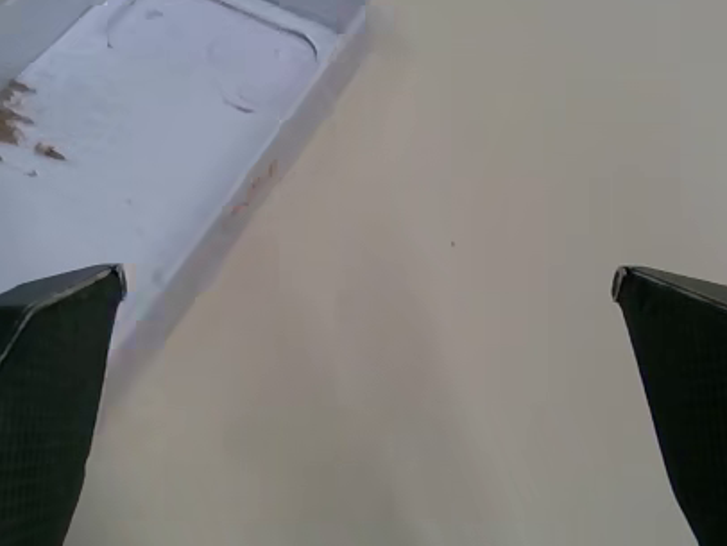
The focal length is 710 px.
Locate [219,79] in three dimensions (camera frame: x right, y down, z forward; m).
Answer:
(-0.050, -0.067, 0.241)

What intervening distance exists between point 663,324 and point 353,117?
0.17m

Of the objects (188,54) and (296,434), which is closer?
(296,434)

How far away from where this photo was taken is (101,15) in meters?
0.25

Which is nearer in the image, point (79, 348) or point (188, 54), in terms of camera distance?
point (79, 348)

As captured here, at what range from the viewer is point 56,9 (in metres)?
0.23

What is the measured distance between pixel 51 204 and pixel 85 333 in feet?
0.44

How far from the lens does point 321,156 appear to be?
230mm

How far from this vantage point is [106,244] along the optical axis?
0.658ft

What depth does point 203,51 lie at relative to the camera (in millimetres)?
247

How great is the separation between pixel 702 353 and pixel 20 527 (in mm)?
74

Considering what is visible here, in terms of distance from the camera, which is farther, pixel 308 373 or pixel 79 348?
pixel 308 373

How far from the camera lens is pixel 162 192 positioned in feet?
0.70

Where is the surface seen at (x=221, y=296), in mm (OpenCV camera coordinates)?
(-40, 6, 198)

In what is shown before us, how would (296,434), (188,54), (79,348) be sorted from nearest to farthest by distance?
(79,348) < (296,434) < (188,54)

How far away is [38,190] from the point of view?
20.6cm

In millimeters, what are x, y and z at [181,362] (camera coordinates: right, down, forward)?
(-48, 24, 186)

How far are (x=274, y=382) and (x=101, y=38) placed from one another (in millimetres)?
142

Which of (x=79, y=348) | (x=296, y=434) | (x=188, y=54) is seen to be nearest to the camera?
(x=79, y=348)

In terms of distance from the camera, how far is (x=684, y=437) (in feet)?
0.28

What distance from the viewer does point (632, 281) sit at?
10.0 centimetres

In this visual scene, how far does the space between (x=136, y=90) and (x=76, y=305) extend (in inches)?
6.67
